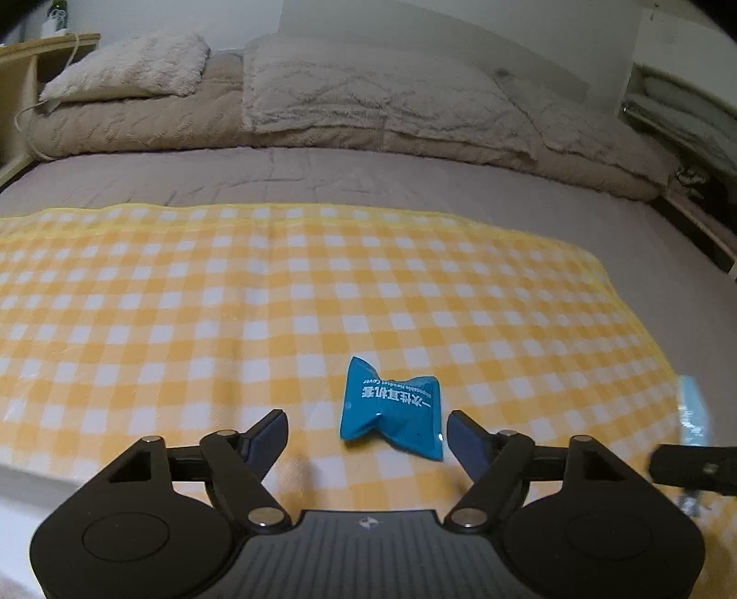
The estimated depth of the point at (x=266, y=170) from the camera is 47.0 cm.
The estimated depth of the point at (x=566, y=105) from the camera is 75.8 cm.
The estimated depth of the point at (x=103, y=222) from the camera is 30.2 cm.
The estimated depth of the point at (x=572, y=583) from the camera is 3.8 cm.
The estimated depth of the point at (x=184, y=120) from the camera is 47.7 cm.
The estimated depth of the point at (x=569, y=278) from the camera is 39.9 cm.
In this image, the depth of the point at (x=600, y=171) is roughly 77.8 cm.
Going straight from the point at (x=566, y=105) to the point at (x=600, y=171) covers 23.6 cm.
